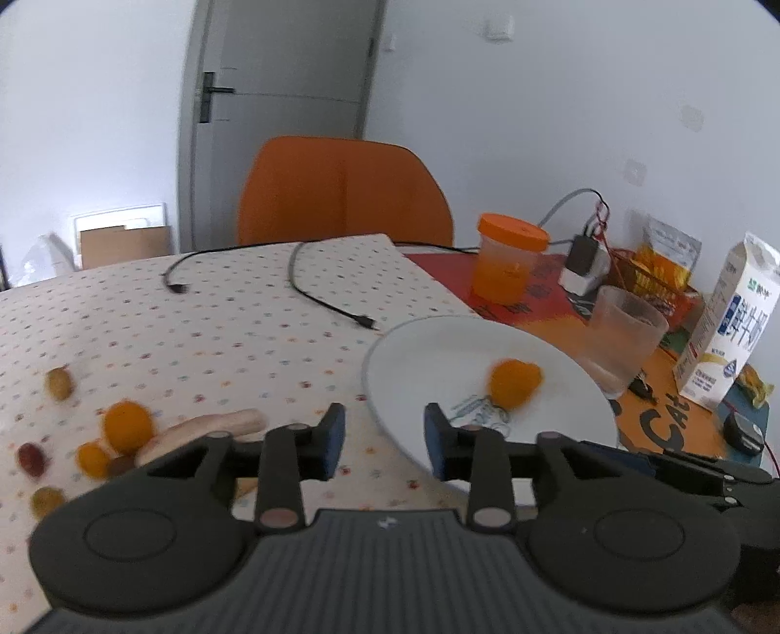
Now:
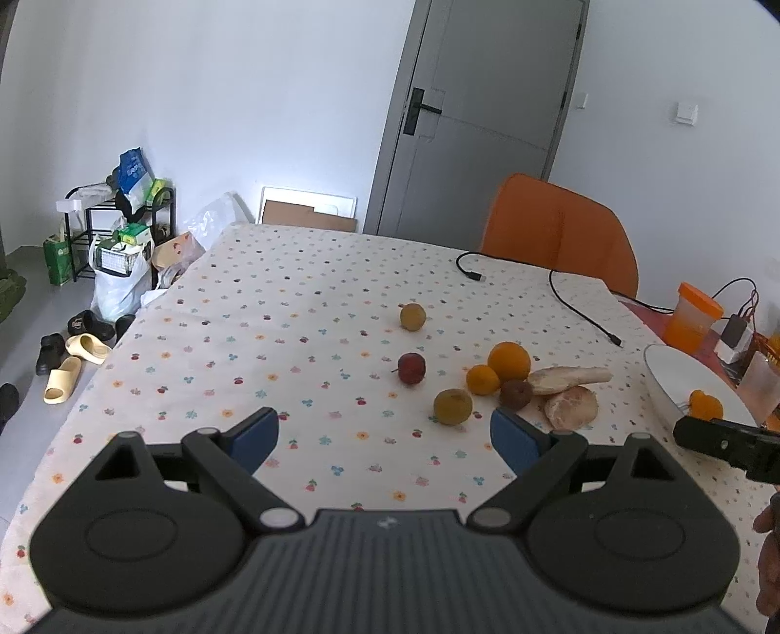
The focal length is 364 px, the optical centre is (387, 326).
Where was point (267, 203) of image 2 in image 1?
[81, 234]
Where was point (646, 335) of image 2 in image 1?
[434, 296]
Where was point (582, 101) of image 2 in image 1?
[389, 43]
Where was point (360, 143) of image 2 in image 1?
[157, 145]
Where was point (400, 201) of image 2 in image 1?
[209, 194]
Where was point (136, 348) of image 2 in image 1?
out of view
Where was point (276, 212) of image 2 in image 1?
[91, 241]
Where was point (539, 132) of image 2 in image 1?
[348, 86]
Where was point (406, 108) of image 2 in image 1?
[199, 97]
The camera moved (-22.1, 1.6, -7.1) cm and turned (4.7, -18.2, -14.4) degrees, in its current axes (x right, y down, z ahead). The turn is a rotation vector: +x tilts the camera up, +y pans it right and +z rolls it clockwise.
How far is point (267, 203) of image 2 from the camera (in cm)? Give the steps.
In image 1: (81, 234)
Lens distortion: too large to triangulate
Estimated depth: about 154.8 cm
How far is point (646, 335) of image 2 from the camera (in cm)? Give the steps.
In image 1: (434, 296)
Lens distortion: too large to triangulate
Estimated depth: about 47.8 cm
